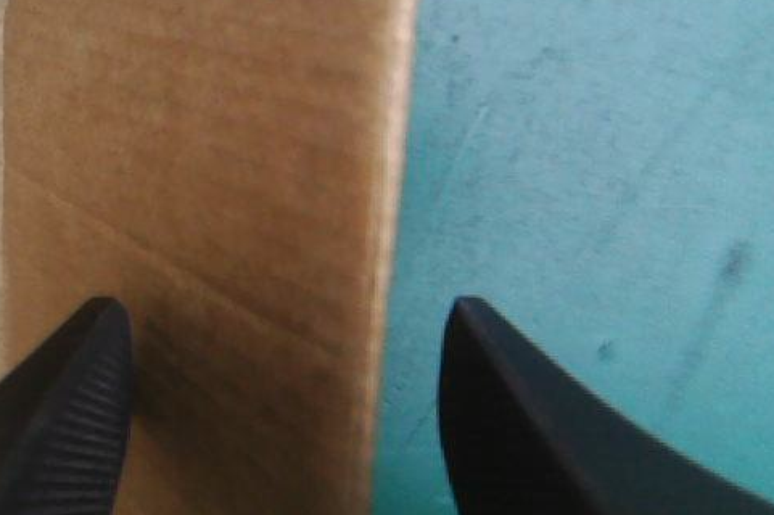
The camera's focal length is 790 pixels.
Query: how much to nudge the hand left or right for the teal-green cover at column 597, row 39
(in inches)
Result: Should be 3 inches right.
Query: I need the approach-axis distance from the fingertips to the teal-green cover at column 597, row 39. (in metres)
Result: The teal-green cover at column 597, row 39: 0.08 metres.
